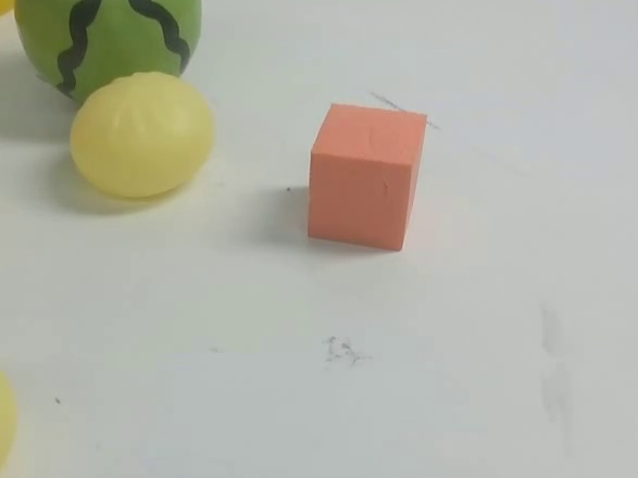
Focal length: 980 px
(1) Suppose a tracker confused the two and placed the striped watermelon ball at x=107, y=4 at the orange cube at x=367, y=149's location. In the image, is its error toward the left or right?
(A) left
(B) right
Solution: (B)
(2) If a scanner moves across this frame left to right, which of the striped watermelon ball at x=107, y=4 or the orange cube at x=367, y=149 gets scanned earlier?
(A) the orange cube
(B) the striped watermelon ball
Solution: (B)
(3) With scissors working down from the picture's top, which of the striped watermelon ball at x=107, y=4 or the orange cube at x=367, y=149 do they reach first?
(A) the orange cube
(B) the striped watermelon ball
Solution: (B)
